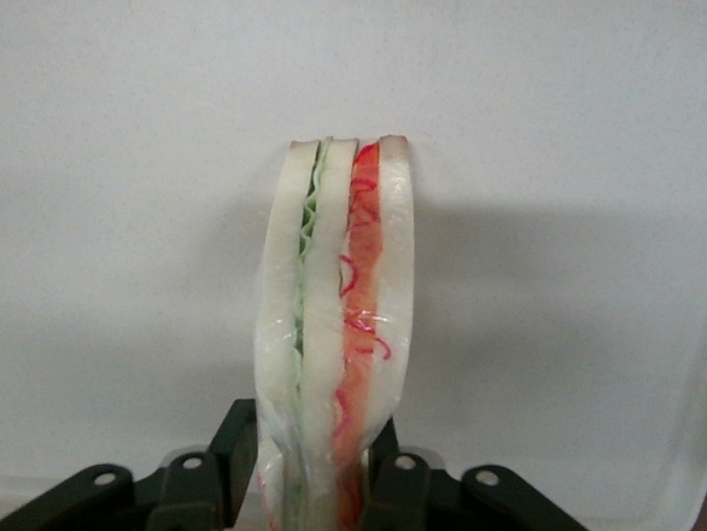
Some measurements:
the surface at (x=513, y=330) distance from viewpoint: 20.7 cm
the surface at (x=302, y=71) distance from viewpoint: 17.9 cm
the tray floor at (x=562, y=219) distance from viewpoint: 19.4 cm
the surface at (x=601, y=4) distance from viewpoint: 17.3 cm
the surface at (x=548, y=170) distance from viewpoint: 18.9 cm
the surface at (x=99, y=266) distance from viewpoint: 20.0 cm
